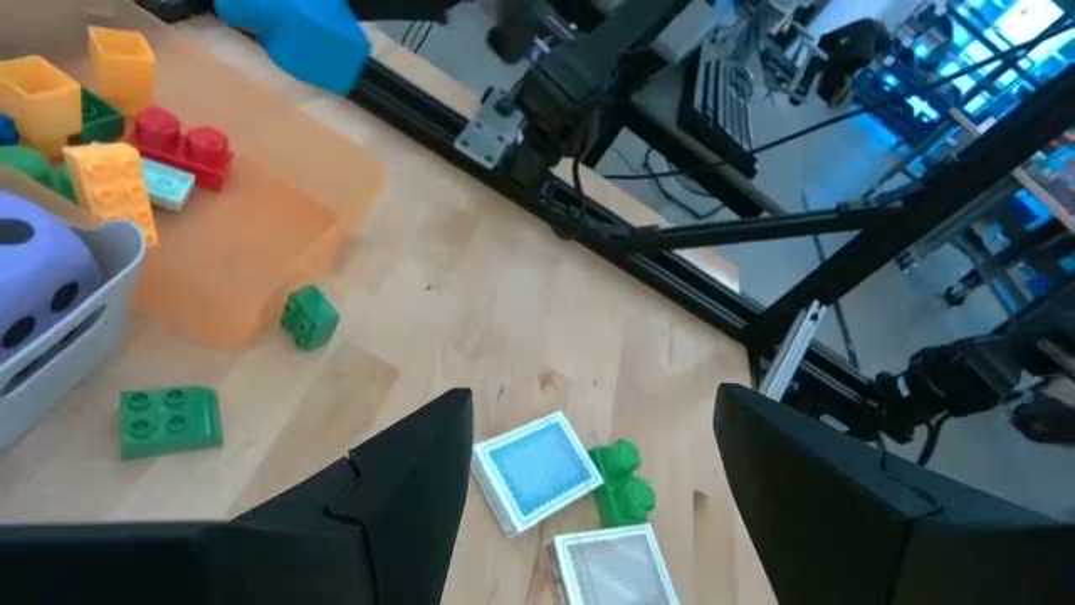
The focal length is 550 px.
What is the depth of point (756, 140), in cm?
93.5
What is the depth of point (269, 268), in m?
0.405
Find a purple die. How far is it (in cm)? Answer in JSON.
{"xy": [51, 271], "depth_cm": 25.1}
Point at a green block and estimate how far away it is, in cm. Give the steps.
Position in the image: (170, 417)
Opposite edges: (166, 388), (172, 453)
Span in pixels = √((172 − 166)² + (453 − 388)²) = 65 px
Actual span ≈ 3.6 cm
Depth = focal length × actual span / span in pixels = 550 × 3.6 / 65 = 30.5 cm
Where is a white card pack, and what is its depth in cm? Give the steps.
Position in the image: (534, 471)
Opposite edges: (512, 430), (556, 511)
Span in pixels = √((556 − 512)² + (511 − 430)²) = 92 px
Actual span ≈ 6.6 cm
Depth = focal length × actual span / span in pixels = 550 × 6.6 / 92 = 39.5 cm
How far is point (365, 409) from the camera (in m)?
0.376
